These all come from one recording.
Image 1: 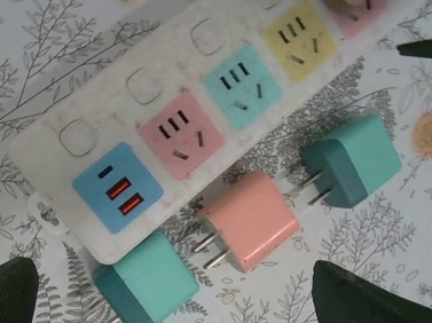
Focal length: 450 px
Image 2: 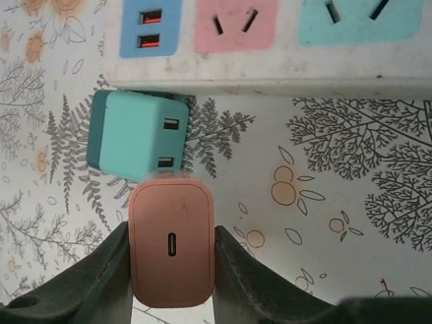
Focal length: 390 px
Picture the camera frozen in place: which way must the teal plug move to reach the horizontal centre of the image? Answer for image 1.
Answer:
Left.
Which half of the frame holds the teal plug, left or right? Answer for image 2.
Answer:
Left.
